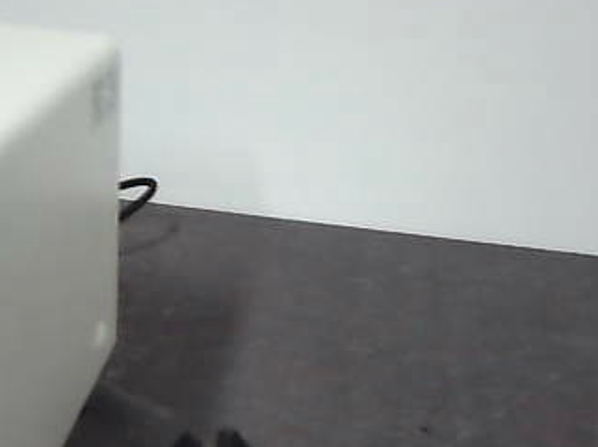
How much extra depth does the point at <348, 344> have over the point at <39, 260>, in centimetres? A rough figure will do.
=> 26 cm
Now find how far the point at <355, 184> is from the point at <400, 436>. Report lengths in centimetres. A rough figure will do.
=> 31 cm
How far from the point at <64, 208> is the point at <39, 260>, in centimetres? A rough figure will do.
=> 3 cm
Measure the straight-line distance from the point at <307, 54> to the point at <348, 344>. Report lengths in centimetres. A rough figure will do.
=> 26 cm
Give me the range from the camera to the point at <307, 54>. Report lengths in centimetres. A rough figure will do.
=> 70 cm
